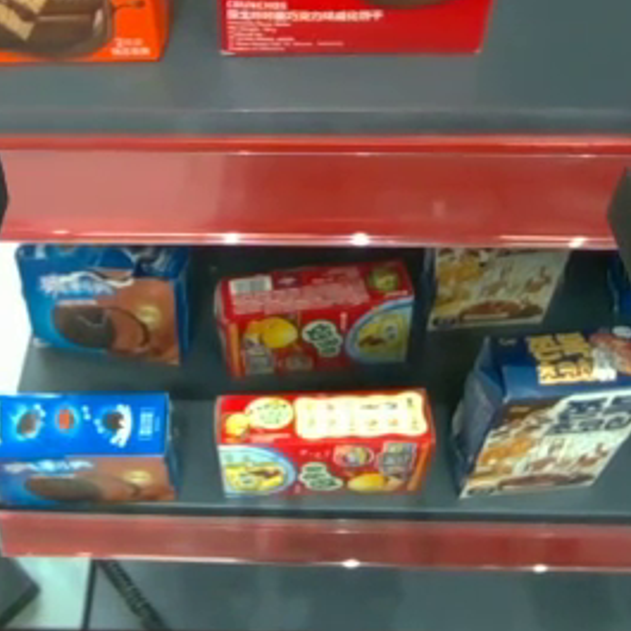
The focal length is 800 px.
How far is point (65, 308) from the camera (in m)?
0.635
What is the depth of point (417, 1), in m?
0.267
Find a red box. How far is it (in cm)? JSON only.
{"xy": [305, 441], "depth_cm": 52.4}
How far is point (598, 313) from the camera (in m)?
0.654
